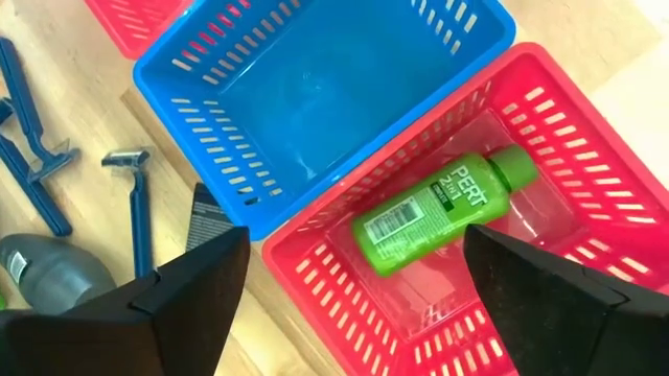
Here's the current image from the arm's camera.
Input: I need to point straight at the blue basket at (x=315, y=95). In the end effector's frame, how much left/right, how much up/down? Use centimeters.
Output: 2.2 left; 3.4 up
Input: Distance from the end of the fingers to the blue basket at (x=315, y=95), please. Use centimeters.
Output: 12.8
